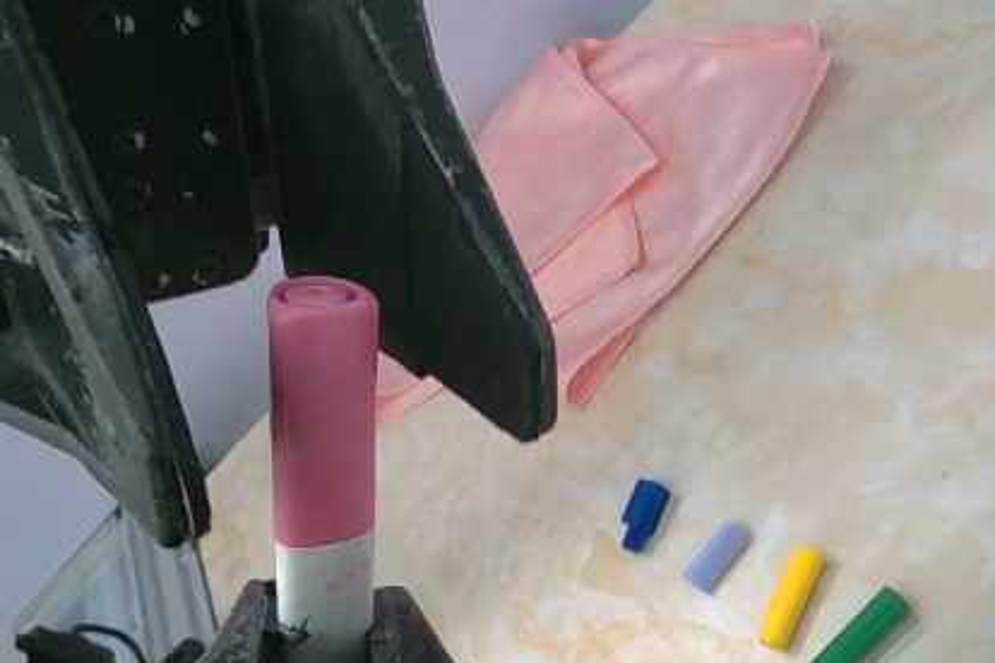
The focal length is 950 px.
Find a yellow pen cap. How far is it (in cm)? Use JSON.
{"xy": [801, 575], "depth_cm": 36.9}
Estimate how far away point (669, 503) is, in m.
0.439
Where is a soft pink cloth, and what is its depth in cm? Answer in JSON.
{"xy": [630, 150], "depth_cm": 56.0}
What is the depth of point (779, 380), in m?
0.427
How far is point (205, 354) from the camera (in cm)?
76.5
